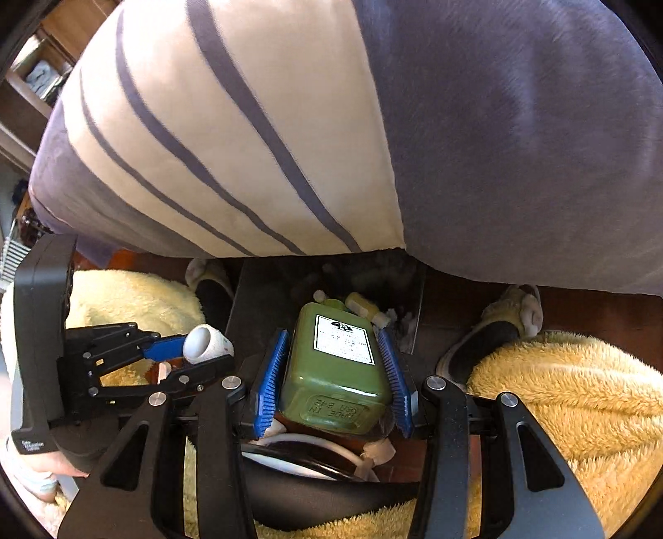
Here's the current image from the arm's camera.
Depth estimate for the spot at (349, 332), please. In centimeters, please. No need to be exact. Digits only. 12
So which is further, the spot at (503, 274) or the spot at (170, 129)? spot at (503, 274)
distance camera the green rectangular bottle
In centimeters, please. No need to be exact. Digits only. 9
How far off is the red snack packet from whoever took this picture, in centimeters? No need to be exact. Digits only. Can't see any red snack packet
